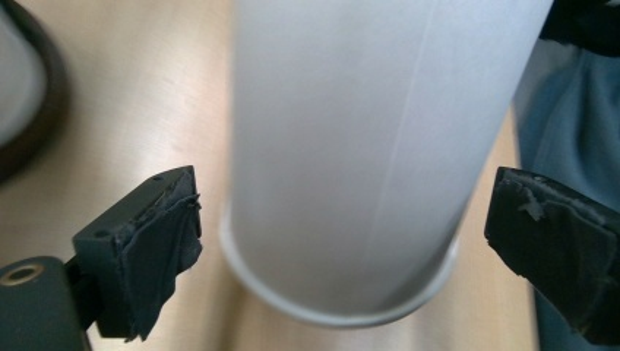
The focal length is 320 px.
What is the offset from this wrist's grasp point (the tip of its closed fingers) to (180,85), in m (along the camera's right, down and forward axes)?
(-0.078, -0.055, 0.054)

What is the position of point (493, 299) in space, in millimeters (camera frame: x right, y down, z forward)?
(103, 70, 178)

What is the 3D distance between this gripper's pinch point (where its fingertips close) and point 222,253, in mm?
69

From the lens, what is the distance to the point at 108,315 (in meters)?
0.061

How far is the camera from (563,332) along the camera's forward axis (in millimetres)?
185

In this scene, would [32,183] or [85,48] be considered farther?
[85,48]

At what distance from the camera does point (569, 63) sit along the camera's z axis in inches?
10.41

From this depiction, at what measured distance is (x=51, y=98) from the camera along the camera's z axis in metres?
0.140

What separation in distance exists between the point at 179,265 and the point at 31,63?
128mm

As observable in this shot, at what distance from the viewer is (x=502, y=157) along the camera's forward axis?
0.204 meters

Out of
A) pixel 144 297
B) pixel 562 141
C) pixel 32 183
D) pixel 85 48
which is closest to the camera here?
pixel 144 297

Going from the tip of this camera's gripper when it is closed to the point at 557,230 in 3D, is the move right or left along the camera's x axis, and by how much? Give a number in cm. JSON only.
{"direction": "right", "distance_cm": 4.3}

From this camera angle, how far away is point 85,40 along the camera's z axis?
161 mm

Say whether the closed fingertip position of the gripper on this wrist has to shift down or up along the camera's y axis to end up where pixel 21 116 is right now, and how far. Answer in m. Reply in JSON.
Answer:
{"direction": "up", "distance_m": 0.033}

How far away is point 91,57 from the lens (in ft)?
0.523

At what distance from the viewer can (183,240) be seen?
0.268ft

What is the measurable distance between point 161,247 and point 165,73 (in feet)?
0.411

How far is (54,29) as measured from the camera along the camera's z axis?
0.159 meters

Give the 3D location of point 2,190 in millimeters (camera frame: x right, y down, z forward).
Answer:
(-131, 6, 135)

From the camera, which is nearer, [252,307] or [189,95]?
[252,307]

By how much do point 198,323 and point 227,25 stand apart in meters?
0.159

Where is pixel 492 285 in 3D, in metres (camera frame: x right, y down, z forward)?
(0.104, 0.063, 0.180)

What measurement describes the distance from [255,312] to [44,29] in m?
0.166

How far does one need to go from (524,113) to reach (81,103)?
30.4 centimetres

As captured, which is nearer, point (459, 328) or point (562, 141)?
point (459, 328)

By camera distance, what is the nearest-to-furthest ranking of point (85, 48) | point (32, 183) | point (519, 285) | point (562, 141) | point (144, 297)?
point (144, 297) < point (32, 183) < point (85, 48) < point (519, 285) < point (562, 141)

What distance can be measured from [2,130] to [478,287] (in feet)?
0.786
